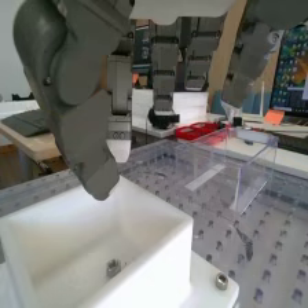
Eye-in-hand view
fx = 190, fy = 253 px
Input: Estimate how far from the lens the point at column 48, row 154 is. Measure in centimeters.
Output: 76.7 centimeters.
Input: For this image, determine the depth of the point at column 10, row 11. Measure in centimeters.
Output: 293.0 centimeters.
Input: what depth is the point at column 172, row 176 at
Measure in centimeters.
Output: 40.8 centimeters.
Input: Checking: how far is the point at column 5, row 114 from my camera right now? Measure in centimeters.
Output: 131.0 centimeters.
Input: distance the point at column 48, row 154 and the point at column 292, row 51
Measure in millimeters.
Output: 1152 millimeters.
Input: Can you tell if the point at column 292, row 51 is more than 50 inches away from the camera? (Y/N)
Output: N.
